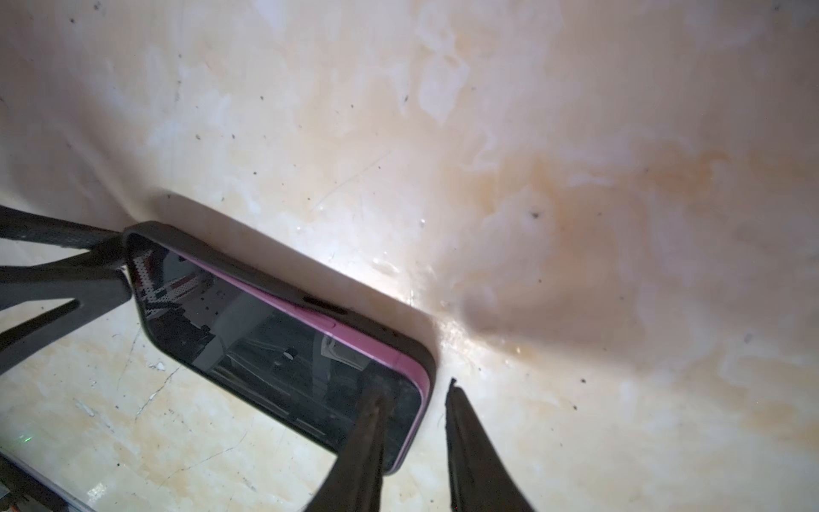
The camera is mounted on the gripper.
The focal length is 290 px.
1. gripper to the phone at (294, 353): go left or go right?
left
